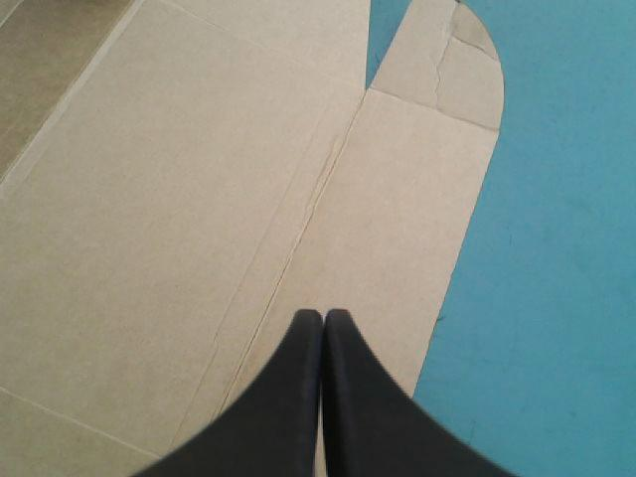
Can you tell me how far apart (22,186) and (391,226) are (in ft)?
0.787

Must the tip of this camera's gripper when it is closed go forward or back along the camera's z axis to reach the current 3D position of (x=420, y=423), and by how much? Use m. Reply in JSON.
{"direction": "back", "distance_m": 0.049}

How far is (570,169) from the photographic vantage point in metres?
0.341

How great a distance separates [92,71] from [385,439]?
1.175 ft

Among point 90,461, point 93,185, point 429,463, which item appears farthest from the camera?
point 93,185

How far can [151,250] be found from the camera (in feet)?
1.013

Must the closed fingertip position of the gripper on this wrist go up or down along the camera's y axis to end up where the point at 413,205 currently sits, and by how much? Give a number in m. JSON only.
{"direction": "up", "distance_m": 0.039}

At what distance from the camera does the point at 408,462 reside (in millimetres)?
62

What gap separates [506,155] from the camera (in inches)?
13.50

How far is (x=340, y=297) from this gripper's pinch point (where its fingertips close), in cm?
18.2

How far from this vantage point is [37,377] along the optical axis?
0.279 metres

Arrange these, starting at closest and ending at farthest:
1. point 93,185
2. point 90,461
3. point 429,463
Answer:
point 429,463, point 90,461, point 93,185

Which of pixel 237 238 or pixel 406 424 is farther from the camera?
pixel 237 238

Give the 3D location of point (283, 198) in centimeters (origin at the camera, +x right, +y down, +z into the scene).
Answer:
(-2.2, -1.1, 32.6)

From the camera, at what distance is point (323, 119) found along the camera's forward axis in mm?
349

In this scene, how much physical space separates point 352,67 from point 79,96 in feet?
0.640

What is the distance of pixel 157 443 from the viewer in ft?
0.886

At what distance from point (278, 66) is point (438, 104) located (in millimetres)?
120

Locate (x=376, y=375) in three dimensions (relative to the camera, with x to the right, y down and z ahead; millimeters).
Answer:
(11, 29, 88)

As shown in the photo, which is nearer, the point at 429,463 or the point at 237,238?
the point at 429,463

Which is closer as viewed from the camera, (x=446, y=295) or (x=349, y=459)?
(x=349, y=459)

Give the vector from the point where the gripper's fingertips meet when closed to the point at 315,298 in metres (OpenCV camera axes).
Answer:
(-0.002, 0.019, 0.180)

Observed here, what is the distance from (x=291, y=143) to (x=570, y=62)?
0.221 meters

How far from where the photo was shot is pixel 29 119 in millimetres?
338

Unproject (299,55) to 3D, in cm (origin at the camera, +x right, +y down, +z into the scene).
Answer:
(-1.3, -12.0, 36.7)

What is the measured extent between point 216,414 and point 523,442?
172 millimetres

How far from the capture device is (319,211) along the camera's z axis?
0.323 m
